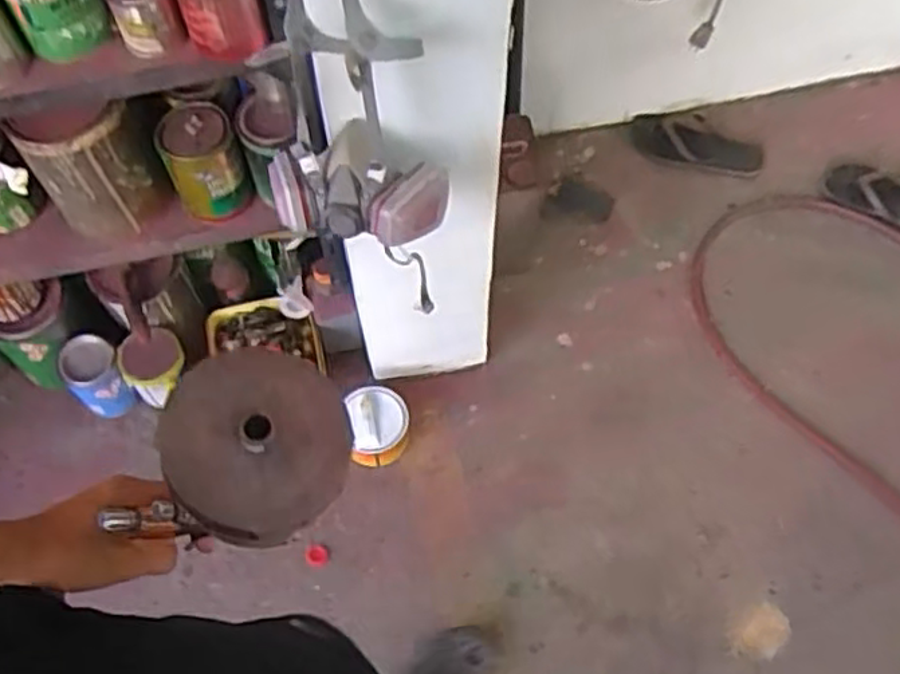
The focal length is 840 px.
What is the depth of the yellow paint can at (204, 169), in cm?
121.2
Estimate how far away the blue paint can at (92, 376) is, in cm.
160.7
